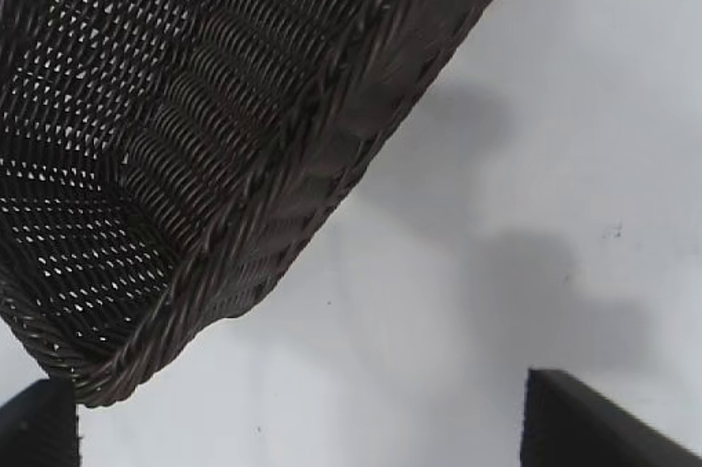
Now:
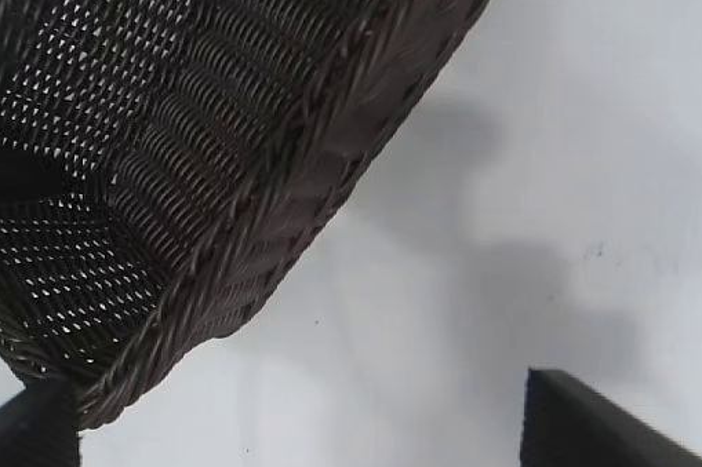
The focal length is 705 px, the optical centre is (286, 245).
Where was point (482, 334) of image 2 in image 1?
[490, 320]
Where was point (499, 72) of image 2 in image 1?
[512, 58]
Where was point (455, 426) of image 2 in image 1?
[463, 411]
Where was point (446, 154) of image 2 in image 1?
[457, 141]
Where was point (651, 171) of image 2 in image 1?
[663, 160]
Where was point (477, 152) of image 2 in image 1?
[489, 138]
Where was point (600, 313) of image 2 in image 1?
[609, 301]
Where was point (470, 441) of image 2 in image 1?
[478, 426]
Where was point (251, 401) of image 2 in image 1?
[261, 384]
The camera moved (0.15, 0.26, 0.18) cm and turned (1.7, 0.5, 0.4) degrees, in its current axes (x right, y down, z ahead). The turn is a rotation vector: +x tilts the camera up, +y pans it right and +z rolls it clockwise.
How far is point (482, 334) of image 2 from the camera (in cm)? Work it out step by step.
In image 1: (490, 320)
Lens distortion: small
With the camera's turn undone = (490, 320) rotated by (-1.7, -0.5, -0.4) degrees = (485, 340)
Shift in y = 340 - 334 = 6 px, too small to triangulate
Depth: about 26.3 cm
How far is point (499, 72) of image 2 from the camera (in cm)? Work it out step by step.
In image 1: (512, 58)
Lens distortion: small
With the camera's turn undone = (512, 58) rotated by (-1.7, -0.5, -0.4) degrees = (502, 79)
Shift in y = 79 - 72 = 7 px, too small to triangulate
Depth: about 27.7 cm
